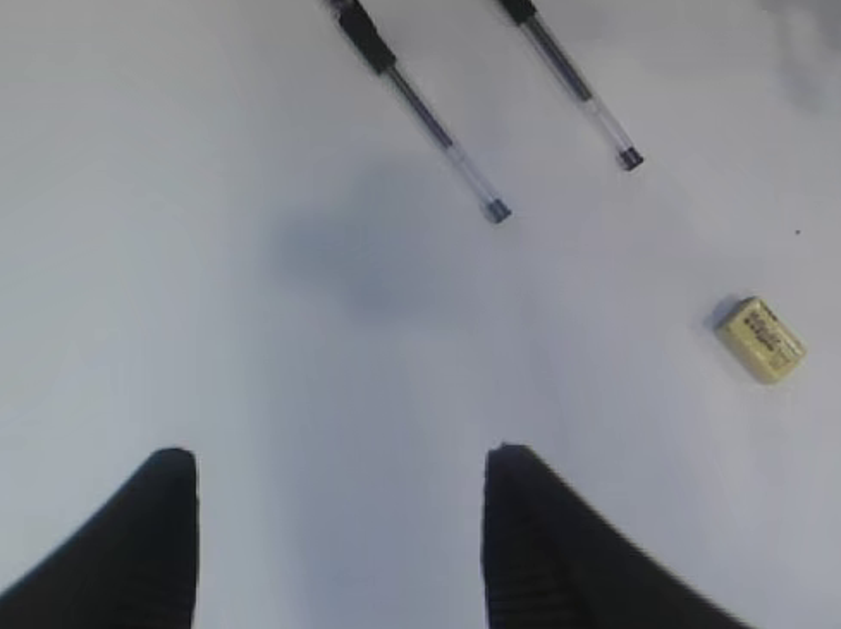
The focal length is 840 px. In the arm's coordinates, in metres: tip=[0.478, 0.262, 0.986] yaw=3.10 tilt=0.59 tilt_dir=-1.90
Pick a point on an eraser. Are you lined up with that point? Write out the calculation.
Eraser: pixel (761, 337)
Spot straight below the gripper: (232, 472)
Gap right in the image ≈ 0.224 m
Gap up in the image ≈ 0.059 m
Image right, in the arm's axes = (cos(yaw), sin(yaw)) = (cos(3.10), sin(3.10)) = (-0.999, 0.042)
Image up, in the arm's axes = (-sin(yaw), cos(yaw)) = (-0.042, -0.999)
Move = gap right × image right + gap up × image up = 0.224 × (-0.999, 0.042) + 0.059 × (-0.042, -0.999) = (-0.226, -0.050) m
Goal = tip + move = (0.478, 0.262) + (-0.226, -0.050) = (0.252, 0.212) m
Length of the move = √((-0.226)² + (-0.050)²) = 0.231 m
Lined up (within 0.02 m)? 0.231 ≥ 0.02, so no
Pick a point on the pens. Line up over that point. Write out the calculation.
Pens: pixel (396, 78)
Spot straight below the gripper: (232, 472)
Gap right in the image ≈ 0.066 m
Gap up in the image ≈ 0.168 m
Image right, in the arm's axes = (cos(yaw), sin(yaw)) = (cos(3.10), sin(3.10)) = (-0.999, 0.042)
Image up, in the arm's axes = (-sin(yaw), cos(yaw)) = (-0.042, -0.999)
Move = gap right × image right + gap up × image up = 0.066 × (-0.999, 0.042) + 0.168 × (-0.042, -0.999) = (-0.073, -0.165) m
Goal = tip + move = (0.478, 0.262) + (-0.073, -0.165) = (0.405, 0.097) m
Length of the move = √((-0.073)² + (-0.165)²) = 0.180 m
Already lined up (within 0.02 m)? 0.180 ≥ 0.02, so no
